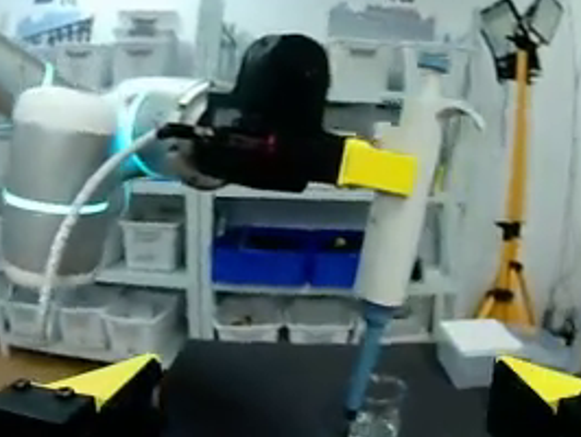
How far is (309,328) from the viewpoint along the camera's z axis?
2.051 metres

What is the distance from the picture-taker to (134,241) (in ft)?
6.752

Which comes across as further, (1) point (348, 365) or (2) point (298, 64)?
(1) point (348, 365)

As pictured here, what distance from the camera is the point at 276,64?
0.998ft

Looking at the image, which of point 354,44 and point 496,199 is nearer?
point 354,44

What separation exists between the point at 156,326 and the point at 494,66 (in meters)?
2.222

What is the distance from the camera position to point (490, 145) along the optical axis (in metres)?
2.360

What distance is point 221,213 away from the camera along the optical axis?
247.4 cm

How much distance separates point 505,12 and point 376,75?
0.693m

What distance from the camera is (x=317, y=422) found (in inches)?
21.87

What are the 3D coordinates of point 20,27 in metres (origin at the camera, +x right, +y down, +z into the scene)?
(-1.762, -1.189, 2.412)

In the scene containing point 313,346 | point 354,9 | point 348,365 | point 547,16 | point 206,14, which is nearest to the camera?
point 348,365

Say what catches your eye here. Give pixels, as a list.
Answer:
- beaker [376,418]

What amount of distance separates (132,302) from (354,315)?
1.119 meters

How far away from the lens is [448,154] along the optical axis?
2272 mm

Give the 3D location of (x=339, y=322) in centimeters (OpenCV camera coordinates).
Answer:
(23.4, 50.5, 220.0)

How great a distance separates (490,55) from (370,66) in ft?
2.943

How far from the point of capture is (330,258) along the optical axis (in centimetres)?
190.2
